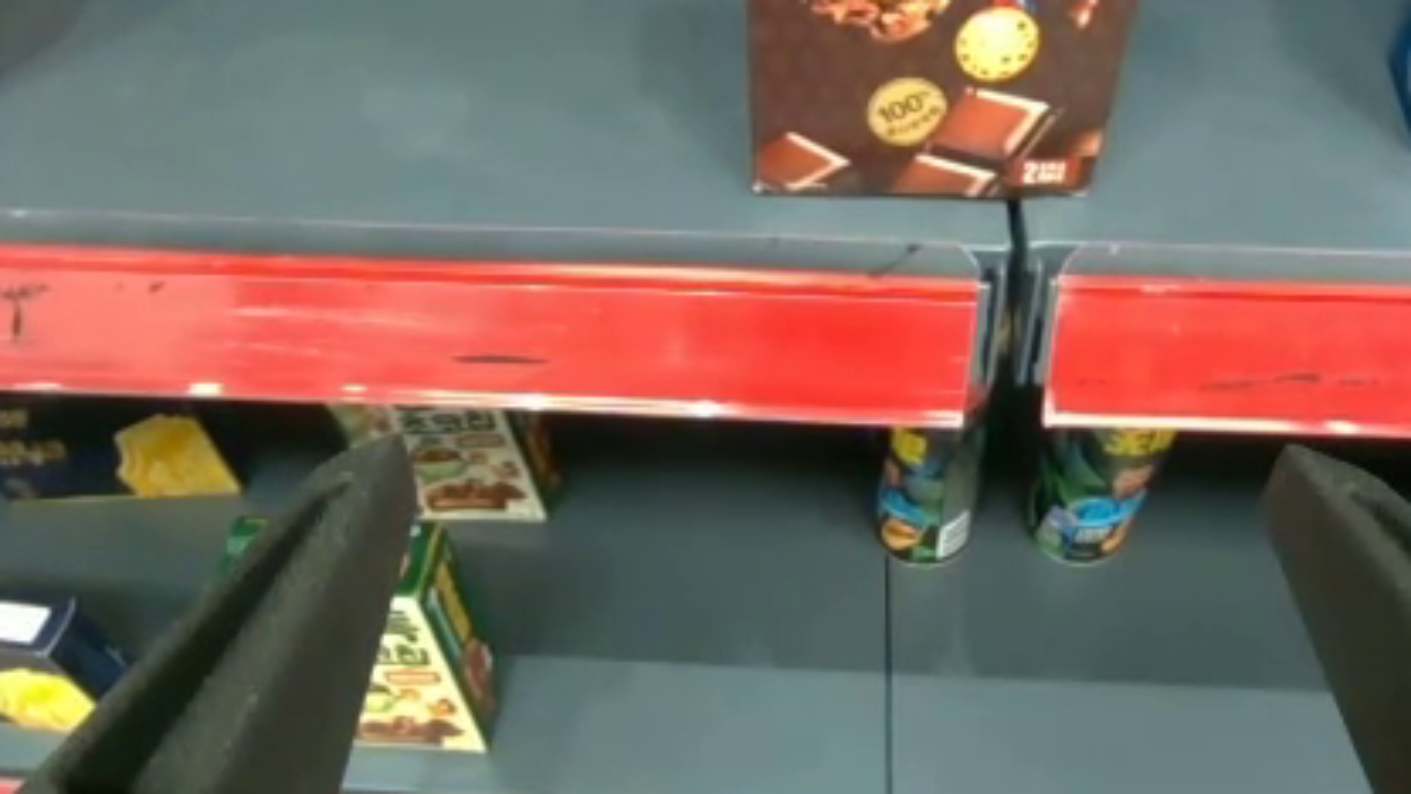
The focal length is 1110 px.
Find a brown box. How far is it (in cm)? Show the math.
Pixel: (944, 8)
Endpoints: (751, 49), (1124, 49)
Span in pixels = 1124 − 751 = 373 px
Physical span ≈ 9.4 cm
Distance from the camera = focal length × physical span / span in pixels = 1110 × 9.4 / 373 = 28.0 cm
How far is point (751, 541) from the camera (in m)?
0.661
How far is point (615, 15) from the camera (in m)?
0.348
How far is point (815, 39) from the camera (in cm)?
27.7
